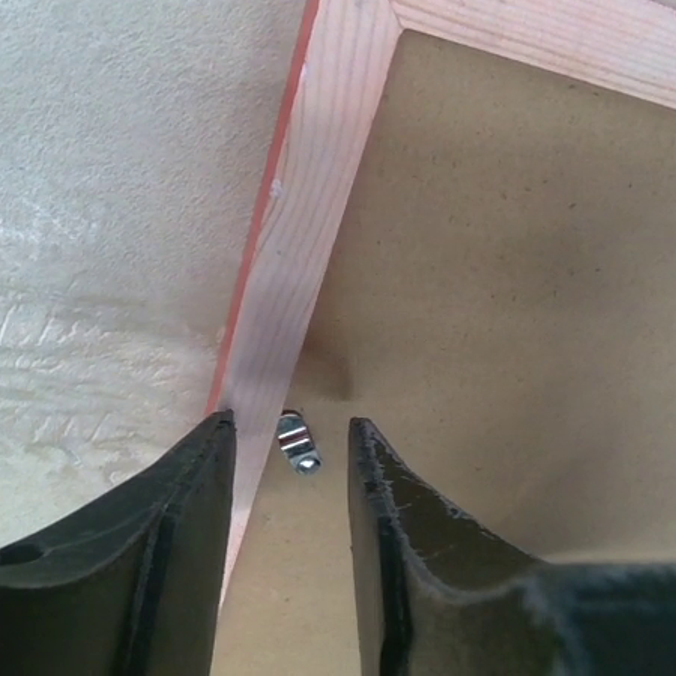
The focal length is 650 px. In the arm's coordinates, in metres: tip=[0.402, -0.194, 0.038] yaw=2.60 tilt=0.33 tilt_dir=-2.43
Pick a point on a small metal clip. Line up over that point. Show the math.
Small metal clip: at (295, 442)
Spot straight below the gripper: (288, 402)
Error right in the image ≈ 0.002 m
Error up in the image ≈ -0.015 m
Image right, in the arm's axes = (cos(yaw), sin(yaw)) = (cos(2.60), sin(2.60)) = (-0.857, 0.516)
Image up, in the arm's axes = (-sin(yaw), cos(yaw)) = (-0.516, -0.857)
Move = error right × image right + error up × image up = 0.002 × (-0.857, 0.516) + (-0.015) × (-0.516, -0.857) = (0.006, 0.014) m
Goal = tip + move = (0.402, -0.194) + (0.006, 0.014) = (0.408, -0.180) m
Length of the move = √(0.006² + 0.014²) = 0.015 m
Lined up to begin with (within 0.02 m)? 0.015 < 0.02, so yes
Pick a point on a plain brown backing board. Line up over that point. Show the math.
Plain brown backing board: at (592, 334)
Spot straight below the gripper: (288, 402)
Error right in the image ≈ 0.076 m
Error up in the image ≈ 0.013 m
Image right, in the arm's axes = (cos(yaw), sin(yaw)) = (cos(2.60), sin(2.60)) = (-0.857, 0.516)
Image up, in the arm's axes = (-sin(yaw), cos(yaw)) = (-0.516, -0.857)
Move = error right × image right + error up × image up = 0.076 × (-0.857, 0.516) + 0.013 × (-0.516, -0.857) = (-0.072, 0.028) m
Goal = tip + move = (0.402, -0.194) + (-0.072, 0.028) = (0.330, -0.166) m
Length of the move = √((-0.072)² + 0.028²) = 0.077 m
Lined up to begin with (within 0.02 m)? 0.077 ≥ 0.02, so no
